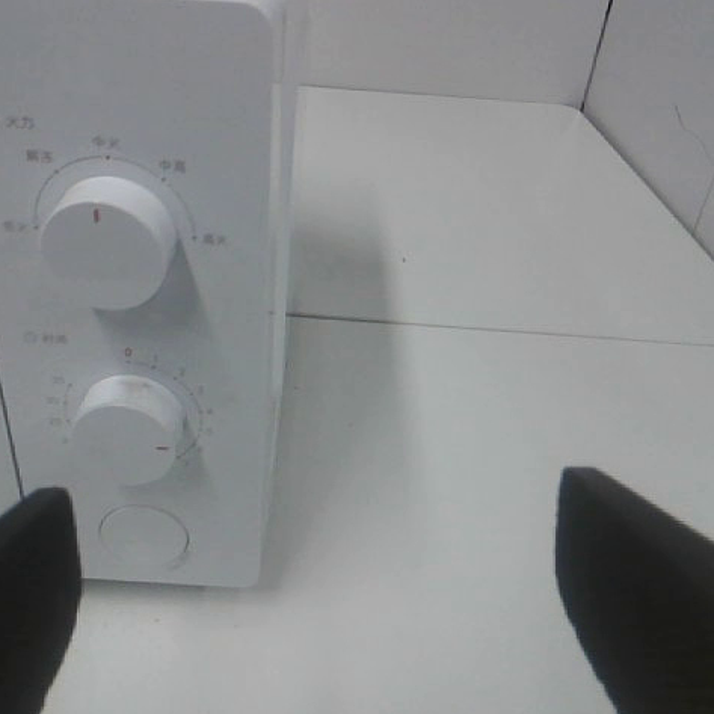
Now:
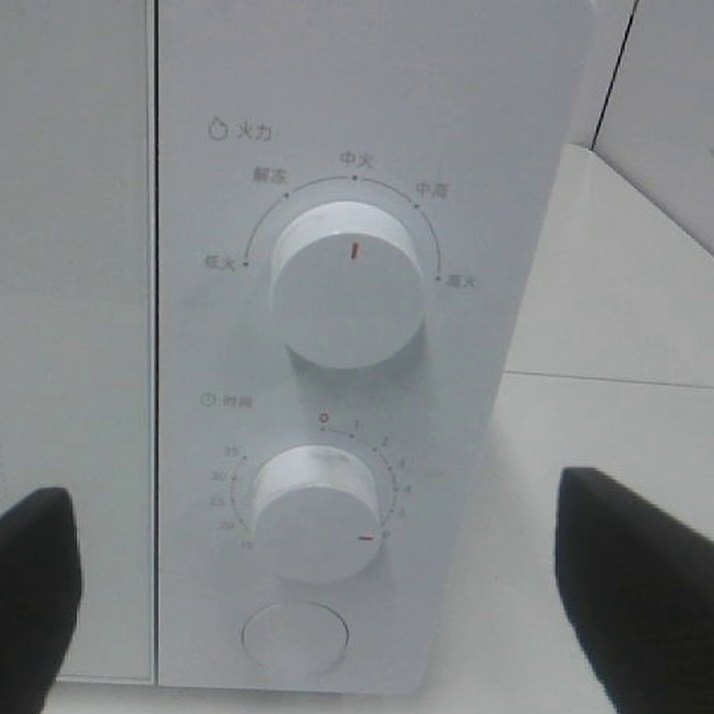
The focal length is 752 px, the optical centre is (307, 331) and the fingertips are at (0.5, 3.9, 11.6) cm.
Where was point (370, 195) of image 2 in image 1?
[122, 171]
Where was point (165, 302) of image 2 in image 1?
out of view
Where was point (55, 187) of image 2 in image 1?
out of view
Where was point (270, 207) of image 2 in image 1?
[45, 182]
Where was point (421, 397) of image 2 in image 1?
[204, 335]
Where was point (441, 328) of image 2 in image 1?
[206, 278]
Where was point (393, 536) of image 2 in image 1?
[206, 451]
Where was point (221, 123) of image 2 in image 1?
out of view
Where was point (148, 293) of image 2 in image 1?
out of view
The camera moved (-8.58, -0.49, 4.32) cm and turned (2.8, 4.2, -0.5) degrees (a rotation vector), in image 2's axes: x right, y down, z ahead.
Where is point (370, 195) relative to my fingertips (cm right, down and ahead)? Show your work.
Match in image 1: (122, 171)
Lens distortion: small
Without the rotation = (122, 171) rotated by (-2.8, -4.2, 0.5) degrees = (66, 204)
Parallax in x = 66 - 370 = -304 px
Pixels from centre = 66 - 307 = -241 px
Depth = (focal length * move right - pixels from centre * move ahead) / parallax = (752 * (-8.58) - (-241) * 4.32) / (-304) = (-6452.16 - (-1041.12)) / (-304) = -5411.04 / (-304) = 17.8 cm
Right of the camera = (x - centre x) * depth / focal length = (370 - 307) * 17.8 / 752 = 1.5 cm
Down from the camera = (y - centre y) * depth / focal length = (195 - 331) * 17.8 / 752 = -3.2 cm
Offset = (right, down, depth) - fingertips = (1.5, -3.2, 17.8) - (0.5, 3.9, 11.6) = (1.0, -7.1, 6.2) cm
Between the fingers? no
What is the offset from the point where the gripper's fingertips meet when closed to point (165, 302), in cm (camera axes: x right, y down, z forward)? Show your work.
Match in image 1: out of view, so can't triangulate
Depth by eye: about 19.2 cm
Right of the camera = (x - centre x) * depth / focal length = (165 - 307) * 19.2 / 752 = -3.6 cm
Down from the camera = (y - centre y) * depth / focal length = (302 - 331) * 19.2 / 752 = -0.7 cm
Offset = (right, down, depth) - fingertips = (-3.6, -0.7, 19.2) - (0.5, 3.9, 11.6) = (-4.1, -4.6, 7.6) cm
Between the fingers? no
